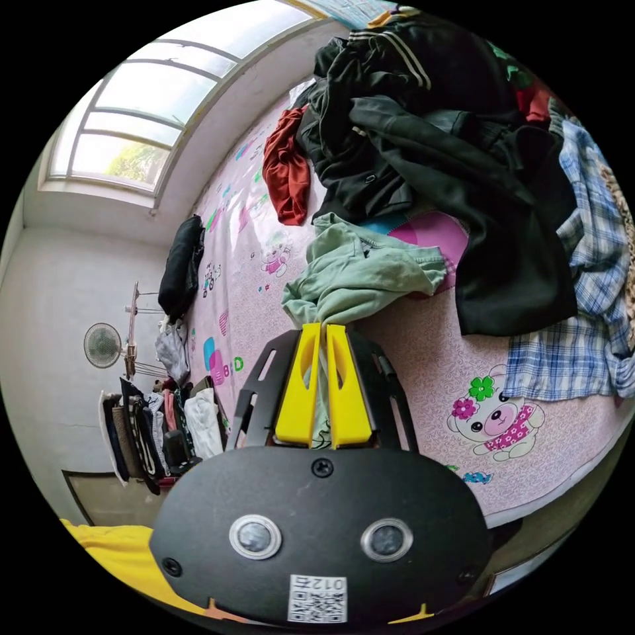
1. Depth estimate for pixel 177,260, please. [inches] A rough figure will do.
The camera is 40 in from pixel 177,260.
2. Pixel 160,350 and pixel 314,173: which one is nearer to the camera?
Closer: pixel 314,173
3. Give the depth of pixel 471,362 relative to the camera. [inches] A rough figure will do.
Close to 9 in.
4. i need the depth for pixel 424,208
[inches] A rough figure will do.
Maybe 12 in.
